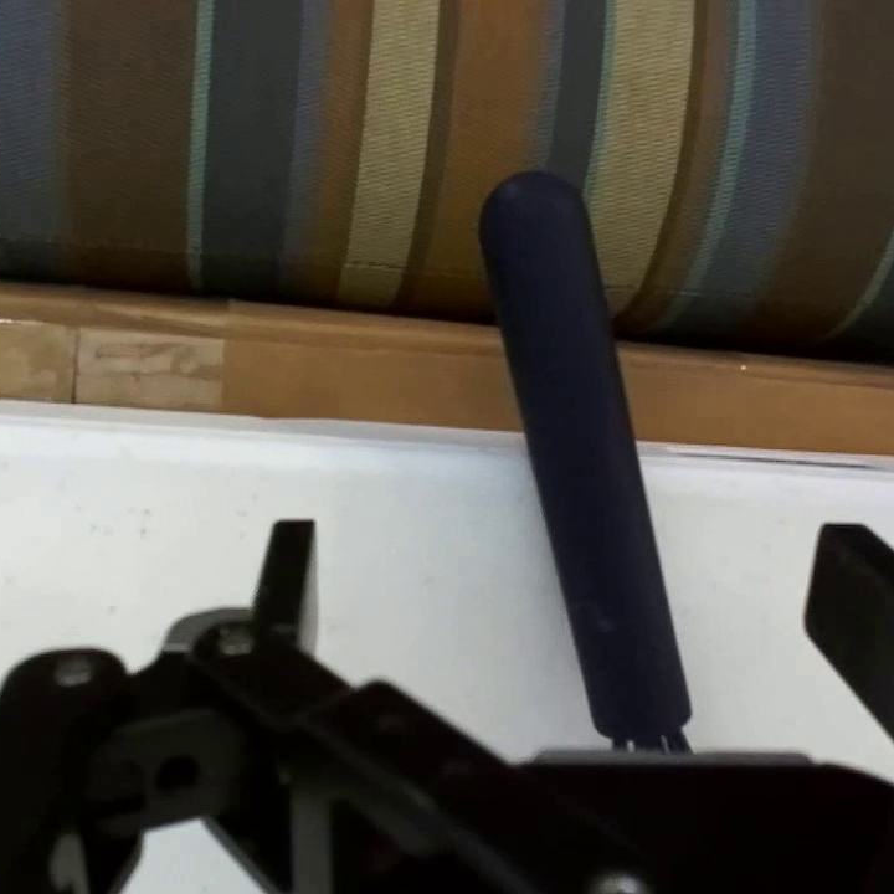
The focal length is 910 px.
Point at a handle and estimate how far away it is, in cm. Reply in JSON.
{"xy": [539, 252], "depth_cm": 18.9}
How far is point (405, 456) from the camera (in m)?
0.210
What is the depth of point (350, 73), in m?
0.246
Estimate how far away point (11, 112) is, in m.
0.240
